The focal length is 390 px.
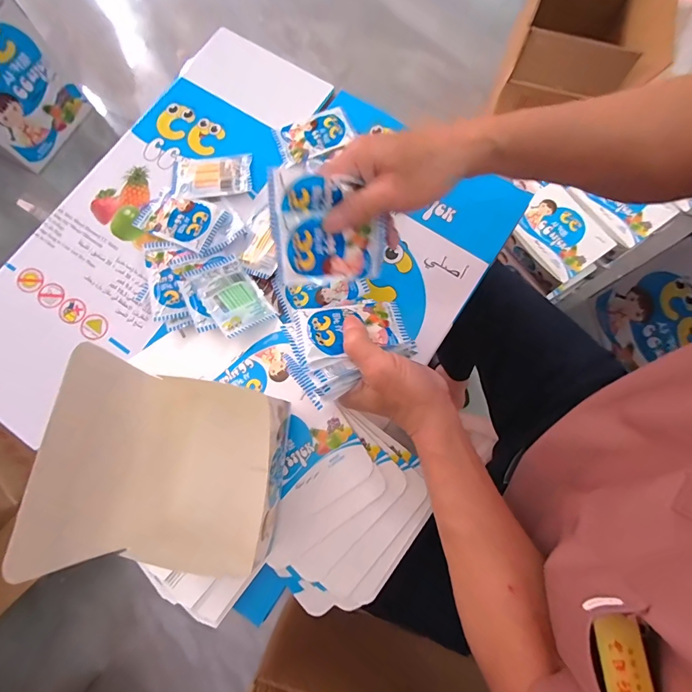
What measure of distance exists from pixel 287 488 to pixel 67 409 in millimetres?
207

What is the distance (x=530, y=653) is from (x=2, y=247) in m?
1.681

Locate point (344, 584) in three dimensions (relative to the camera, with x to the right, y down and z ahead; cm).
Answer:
(-0.1, 23.0, 37.8)

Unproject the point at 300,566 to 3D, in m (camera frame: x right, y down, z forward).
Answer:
(-0.044, 0.214, 0.379)

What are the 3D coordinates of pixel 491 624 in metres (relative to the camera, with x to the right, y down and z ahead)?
(0.111, 0.212, 0.297)

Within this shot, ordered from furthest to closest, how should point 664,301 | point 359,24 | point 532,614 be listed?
point 359,24 > point 664,301 > point 532,614

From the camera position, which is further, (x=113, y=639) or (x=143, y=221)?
(x=113, y=639)

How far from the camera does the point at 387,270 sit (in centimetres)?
47.9

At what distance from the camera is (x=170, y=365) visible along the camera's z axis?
0.442 m

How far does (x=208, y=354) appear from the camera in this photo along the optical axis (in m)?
0.444

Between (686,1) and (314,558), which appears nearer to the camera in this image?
(314,558)

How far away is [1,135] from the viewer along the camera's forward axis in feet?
3.440

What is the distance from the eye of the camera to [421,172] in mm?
307

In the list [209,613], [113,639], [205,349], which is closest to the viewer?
[209,613]

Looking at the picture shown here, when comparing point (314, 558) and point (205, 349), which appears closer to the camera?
point (314, 558)

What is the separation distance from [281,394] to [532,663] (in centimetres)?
30.1

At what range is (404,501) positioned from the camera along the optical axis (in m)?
0.392

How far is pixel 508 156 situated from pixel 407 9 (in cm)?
144.0

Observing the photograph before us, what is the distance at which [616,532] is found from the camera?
0.249 metres

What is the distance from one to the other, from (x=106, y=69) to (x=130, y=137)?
151.9 cm

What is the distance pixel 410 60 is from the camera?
128.2cm

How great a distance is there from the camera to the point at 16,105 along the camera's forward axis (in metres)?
1.048

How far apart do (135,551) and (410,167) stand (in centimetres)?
36.7
